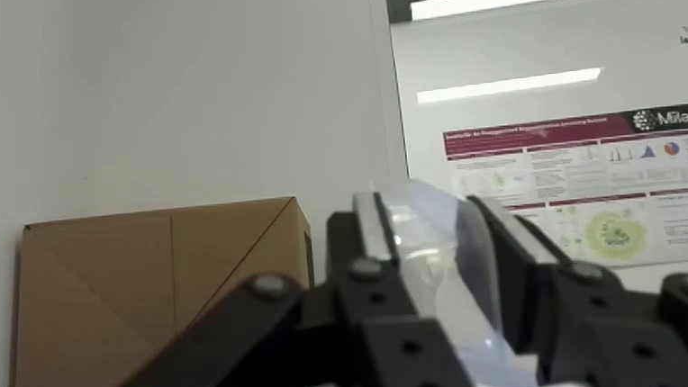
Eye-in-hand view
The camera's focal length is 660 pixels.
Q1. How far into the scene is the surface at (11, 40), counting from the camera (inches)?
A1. 40 inches

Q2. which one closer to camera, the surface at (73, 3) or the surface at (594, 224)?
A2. the surface at (73, 3)

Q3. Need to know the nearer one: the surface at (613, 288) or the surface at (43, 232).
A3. the surface at (613, 288)

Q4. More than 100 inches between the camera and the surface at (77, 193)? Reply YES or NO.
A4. NO

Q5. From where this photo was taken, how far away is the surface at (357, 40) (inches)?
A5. 50 inches

